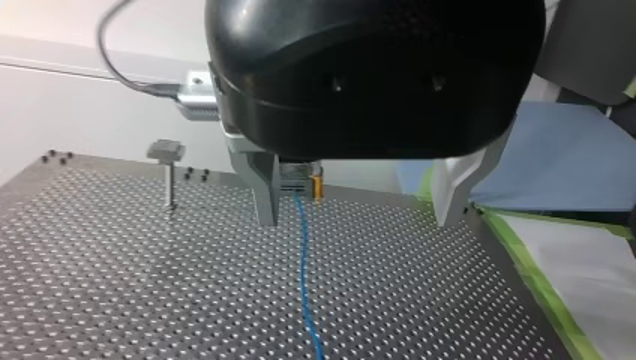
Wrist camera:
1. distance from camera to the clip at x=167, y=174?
27.0 in
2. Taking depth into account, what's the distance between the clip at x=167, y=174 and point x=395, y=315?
15.3 in
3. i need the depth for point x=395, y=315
22.5 in
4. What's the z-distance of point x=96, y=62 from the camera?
49.8 in
